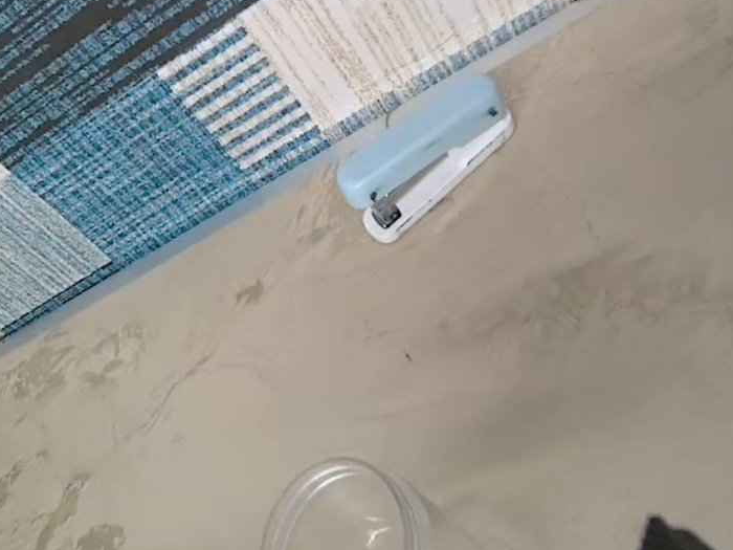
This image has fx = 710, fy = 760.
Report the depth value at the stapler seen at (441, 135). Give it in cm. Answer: 40.4 cm
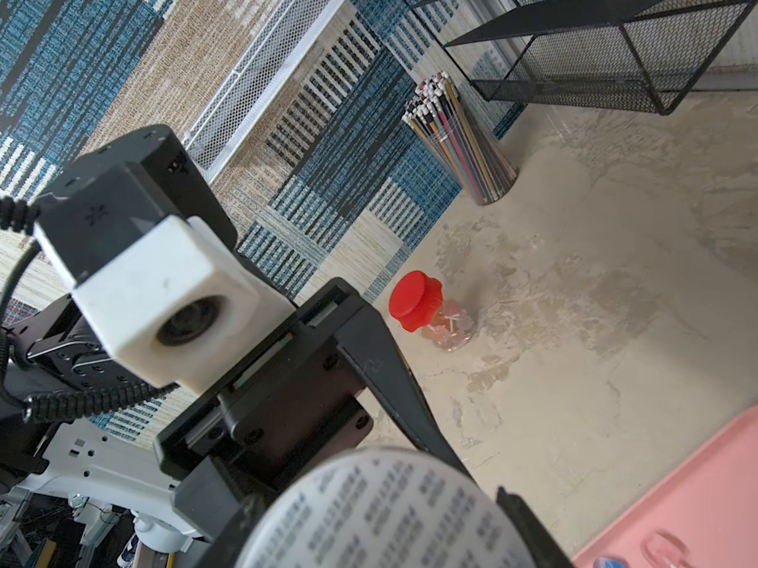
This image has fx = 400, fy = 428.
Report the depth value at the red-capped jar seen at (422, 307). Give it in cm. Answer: 48.1 cm
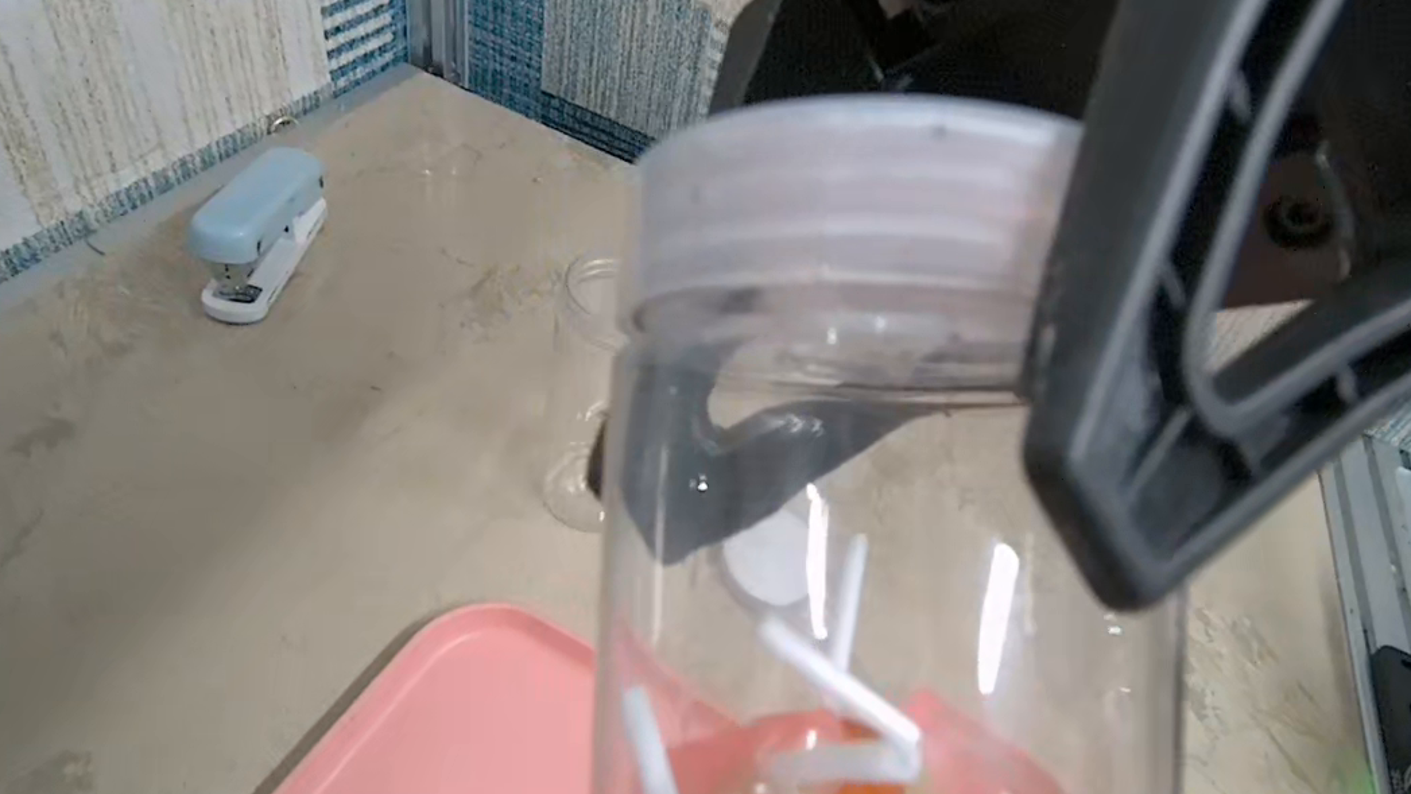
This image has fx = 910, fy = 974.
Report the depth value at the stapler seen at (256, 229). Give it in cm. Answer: 44.5 cm
